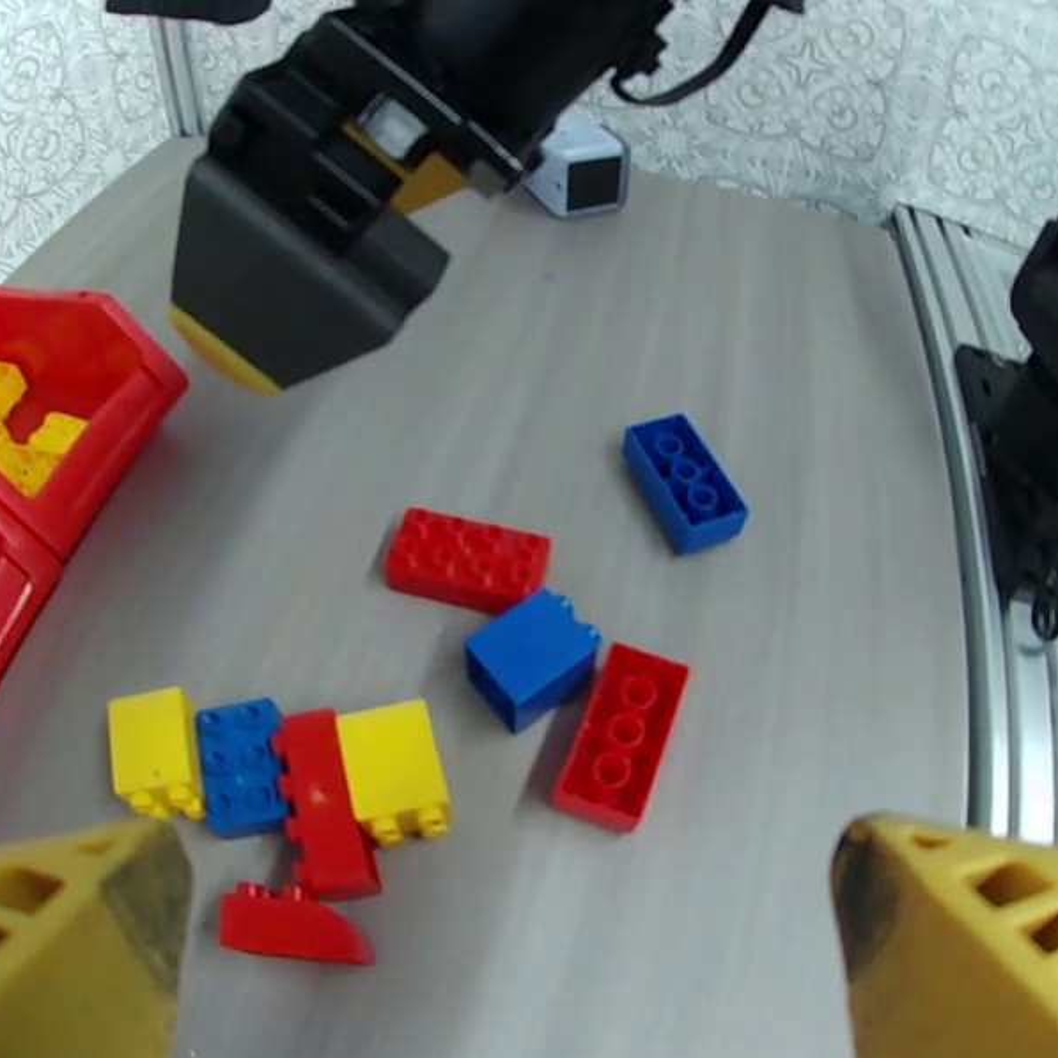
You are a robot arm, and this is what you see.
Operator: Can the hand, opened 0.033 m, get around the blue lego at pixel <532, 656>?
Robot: nope
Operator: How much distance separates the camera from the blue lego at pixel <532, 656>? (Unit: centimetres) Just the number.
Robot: 26.1
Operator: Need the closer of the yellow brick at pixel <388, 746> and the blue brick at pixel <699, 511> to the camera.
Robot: yellow brick
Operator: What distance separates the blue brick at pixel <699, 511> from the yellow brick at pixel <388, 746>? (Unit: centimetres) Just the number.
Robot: 16.4
